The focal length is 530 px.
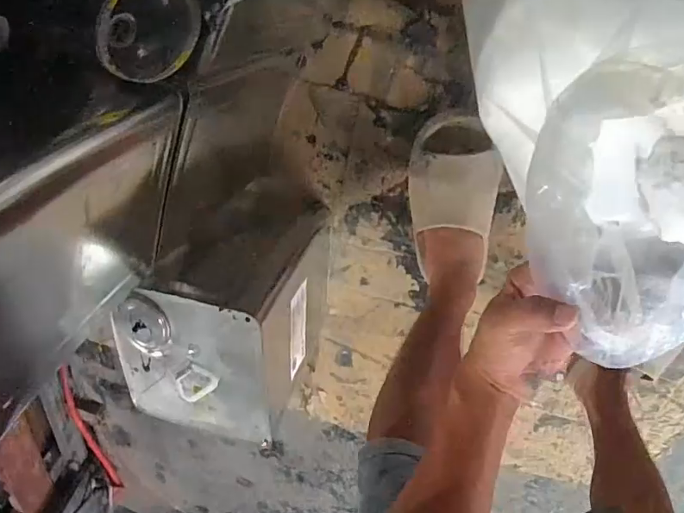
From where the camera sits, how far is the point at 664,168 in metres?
0.318

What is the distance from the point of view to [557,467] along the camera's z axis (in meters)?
0.978

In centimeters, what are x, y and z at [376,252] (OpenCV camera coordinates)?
(5.5, -0.6, 85.0)

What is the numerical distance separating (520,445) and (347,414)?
35.7cm

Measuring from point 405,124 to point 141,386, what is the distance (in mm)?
532

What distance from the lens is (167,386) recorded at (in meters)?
0.704

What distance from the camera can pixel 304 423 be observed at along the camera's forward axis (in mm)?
1096

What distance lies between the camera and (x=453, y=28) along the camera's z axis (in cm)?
64.1

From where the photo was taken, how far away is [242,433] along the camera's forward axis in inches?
28.29

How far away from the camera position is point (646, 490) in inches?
21.99

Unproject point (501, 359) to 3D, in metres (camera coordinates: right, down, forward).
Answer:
(0.115, 0.075, 0.370)

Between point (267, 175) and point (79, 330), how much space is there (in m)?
0.741

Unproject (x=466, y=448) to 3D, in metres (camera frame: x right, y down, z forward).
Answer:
(0.088, 0.143, 0.370)

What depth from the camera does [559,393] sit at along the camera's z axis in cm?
87.8

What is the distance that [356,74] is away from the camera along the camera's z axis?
2.382ft
